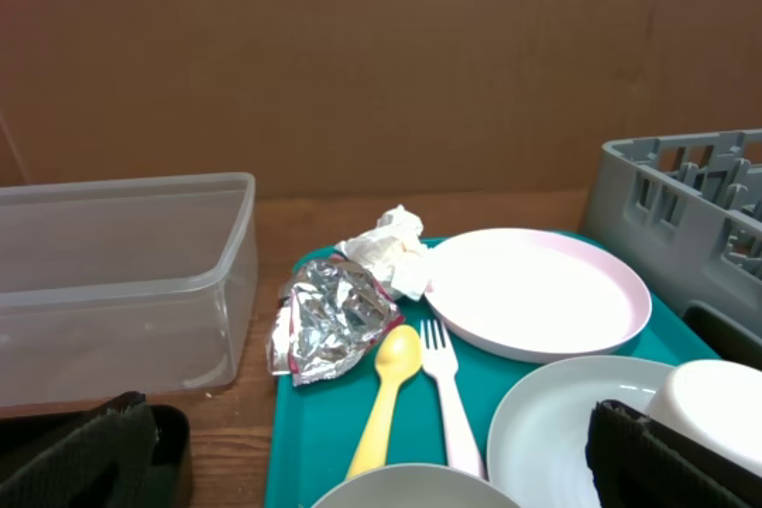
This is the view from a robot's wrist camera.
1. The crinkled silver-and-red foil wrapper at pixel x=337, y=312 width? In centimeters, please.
9.6 centimeters
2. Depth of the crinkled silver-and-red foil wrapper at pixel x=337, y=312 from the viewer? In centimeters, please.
32.2 centimeters
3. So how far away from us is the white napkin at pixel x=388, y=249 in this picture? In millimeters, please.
378 millimeters
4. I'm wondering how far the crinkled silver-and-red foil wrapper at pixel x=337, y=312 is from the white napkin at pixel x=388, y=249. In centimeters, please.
8.1 centimeters
